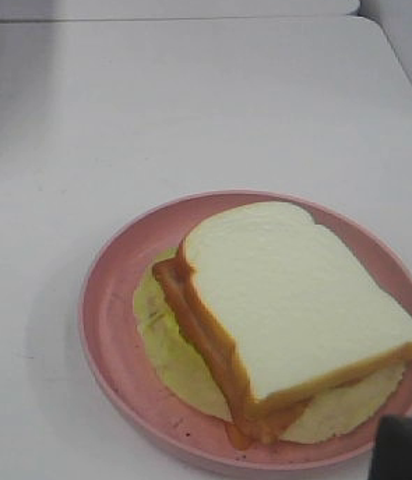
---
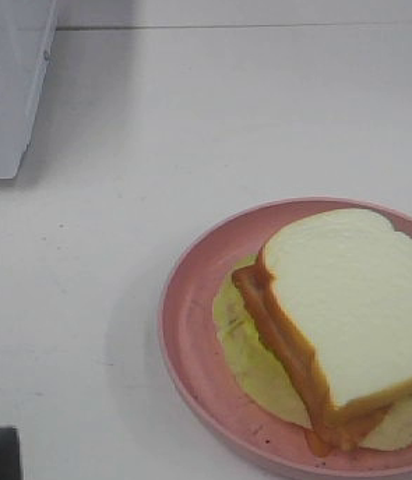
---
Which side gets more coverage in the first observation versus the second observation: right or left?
Right
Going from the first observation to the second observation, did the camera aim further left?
Yes
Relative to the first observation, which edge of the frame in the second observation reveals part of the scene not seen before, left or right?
Left
